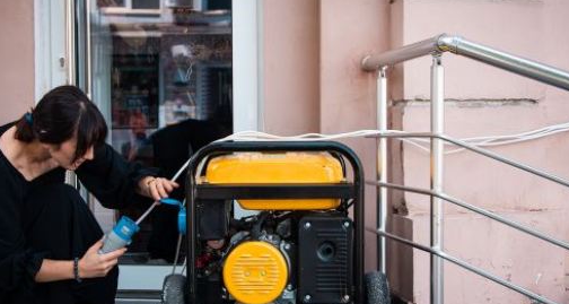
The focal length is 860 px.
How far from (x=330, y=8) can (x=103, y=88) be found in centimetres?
145

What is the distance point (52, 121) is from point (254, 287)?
0.94m

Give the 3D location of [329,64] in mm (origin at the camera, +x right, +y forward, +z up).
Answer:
(231, 4489, 451)

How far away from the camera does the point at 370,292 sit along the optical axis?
10.6 ft

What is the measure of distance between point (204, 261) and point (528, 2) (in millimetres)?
2241

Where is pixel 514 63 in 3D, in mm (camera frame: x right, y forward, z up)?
(887, 3351, 340)

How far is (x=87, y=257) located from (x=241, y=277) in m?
0.59

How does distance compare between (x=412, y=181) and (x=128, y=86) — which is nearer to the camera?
(x=412, y=181)

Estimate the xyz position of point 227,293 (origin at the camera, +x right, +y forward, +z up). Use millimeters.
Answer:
(-215, 3234, -532)

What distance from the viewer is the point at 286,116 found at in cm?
467

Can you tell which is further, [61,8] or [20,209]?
[61,8]

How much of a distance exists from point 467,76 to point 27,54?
2.34 m

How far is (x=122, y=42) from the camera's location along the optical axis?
5.07 m

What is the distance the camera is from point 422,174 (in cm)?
428

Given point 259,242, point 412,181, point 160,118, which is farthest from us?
point 160,118

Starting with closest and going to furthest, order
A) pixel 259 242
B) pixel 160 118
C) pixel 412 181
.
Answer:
1. pixel 259 242
2. pixel 412 181
3. pixel 160 118

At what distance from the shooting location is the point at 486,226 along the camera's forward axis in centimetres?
425

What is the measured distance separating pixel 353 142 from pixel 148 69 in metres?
1.37

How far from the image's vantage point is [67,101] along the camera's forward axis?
3081mm

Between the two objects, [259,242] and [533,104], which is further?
[533,104]

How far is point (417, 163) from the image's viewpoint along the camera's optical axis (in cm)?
427

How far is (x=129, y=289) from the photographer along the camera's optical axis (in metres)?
4.78

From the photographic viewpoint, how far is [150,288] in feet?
15.7
